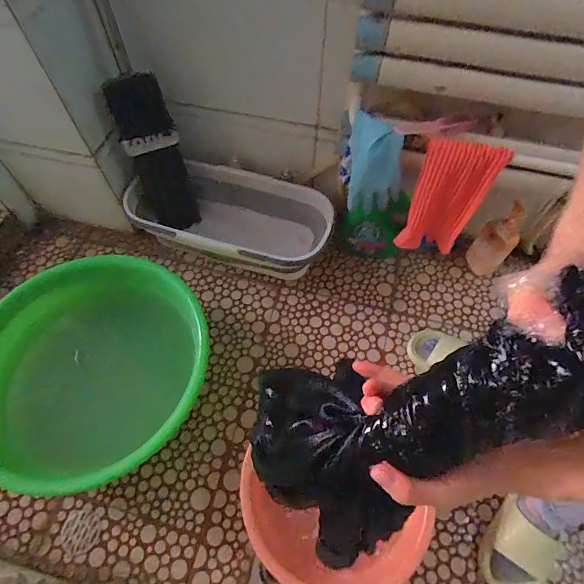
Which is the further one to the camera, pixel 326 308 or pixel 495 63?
pixel 326 308

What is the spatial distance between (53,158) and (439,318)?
1.058 m

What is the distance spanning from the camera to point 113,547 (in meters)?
0.734

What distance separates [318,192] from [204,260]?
376mm

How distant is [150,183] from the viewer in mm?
985

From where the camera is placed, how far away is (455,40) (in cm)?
63.2

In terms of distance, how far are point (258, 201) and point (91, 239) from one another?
0.508 meters

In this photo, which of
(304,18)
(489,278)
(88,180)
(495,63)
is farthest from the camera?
(489,278)

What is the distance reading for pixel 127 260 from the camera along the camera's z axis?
0.871 metres

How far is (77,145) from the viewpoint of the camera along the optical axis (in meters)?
0.839

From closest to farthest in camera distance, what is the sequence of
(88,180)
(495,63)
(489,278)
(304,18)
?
(495,63)
(304,18)
(88,180)
(489,278)

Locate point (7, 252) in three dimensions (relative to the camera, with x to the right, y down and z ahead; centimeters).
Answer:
(-75.6, -10.4, 97.8)

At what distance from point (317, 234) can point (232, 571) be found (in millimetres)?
831

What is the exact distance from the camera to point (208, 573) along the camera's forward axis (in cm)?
72.6

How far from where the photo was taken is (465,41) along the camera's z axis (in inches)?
25.15

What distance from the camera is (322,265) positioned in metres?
1.067

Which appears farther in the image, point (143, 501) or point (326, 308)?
point (326, 308)

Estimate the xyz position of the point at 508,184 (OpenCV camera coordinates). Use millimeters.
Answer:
(496, -247, 855)

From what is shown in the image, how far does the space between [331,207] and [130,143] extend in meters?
0.532

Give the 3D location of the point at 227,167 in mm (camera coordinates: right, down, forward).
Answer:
(-178, -344, 1026)

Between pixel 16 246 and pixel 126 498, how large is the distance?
71.8 centimetres

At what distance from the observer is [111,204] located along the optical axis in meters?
1.051
